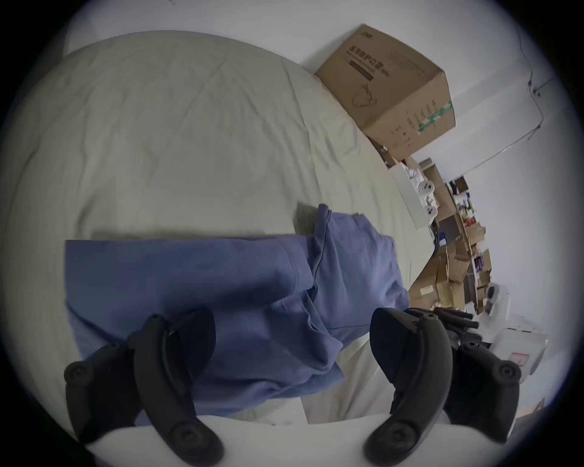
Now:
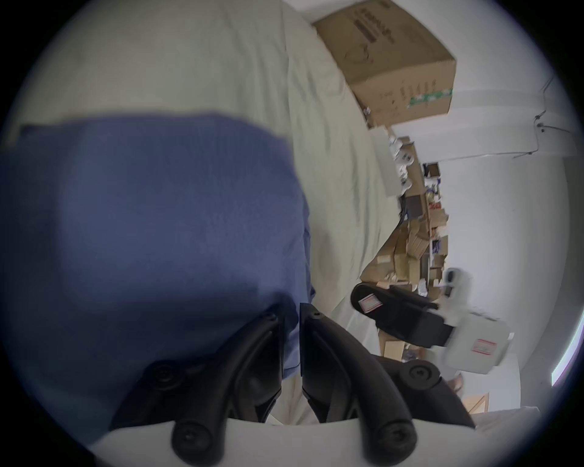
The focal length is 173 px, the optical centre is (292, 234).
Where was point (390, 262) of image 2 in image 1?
[433, 291]
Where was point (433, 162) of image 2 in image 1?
[458, 177]
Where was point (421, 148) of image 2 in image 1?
[442, 169]
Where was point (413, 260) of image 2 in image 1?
[456, 284]
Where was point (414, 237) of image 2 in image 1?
[454, 261]
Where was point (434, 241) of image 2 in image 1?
[476, 258]
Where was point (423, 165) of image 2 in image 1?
[450, 183]
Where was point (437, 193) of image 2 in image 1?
[470, 208]
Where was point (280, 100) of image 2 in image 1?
[311, 179]
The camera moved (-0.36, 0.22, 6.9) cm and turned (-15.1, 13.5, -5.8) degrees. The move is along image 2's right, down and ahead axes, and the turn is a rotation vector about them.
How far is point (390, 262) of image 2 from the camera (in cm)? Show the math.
In image 1: (433, 291)
Lens distortion: too large to triangulate
Estimated depth ≈ 114.3 cm
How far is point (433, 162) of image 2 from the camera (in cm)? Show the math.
In image 1: (458, 177)
Lens distortion: too large to triangulate
Estimated depth ≈ 187.5 cm
